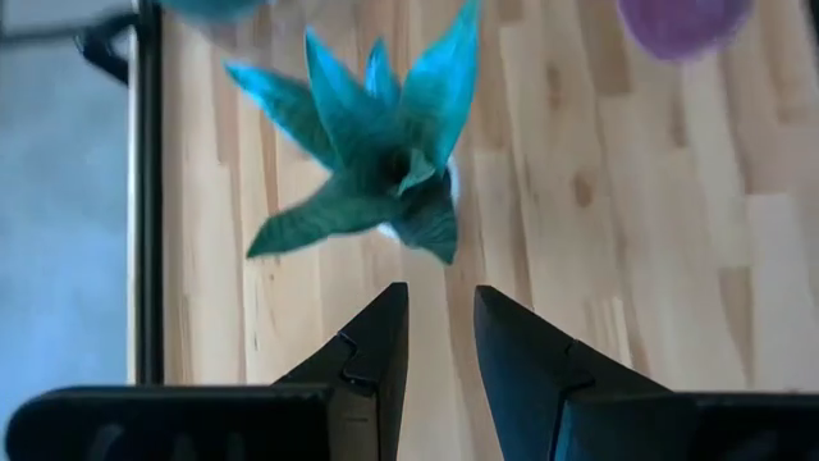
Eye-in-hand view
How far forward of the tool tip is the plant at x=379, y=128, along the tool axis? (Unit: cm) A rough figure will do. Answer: The axial distance from the jaws to the plant at x=379, y=128 is 20 centimetres.
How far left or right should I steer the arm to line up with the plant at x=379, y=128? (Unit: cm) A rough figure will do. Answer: To be in line with the plant at x=379, y=128, the fingertips should slide 3 centimetres to the left.
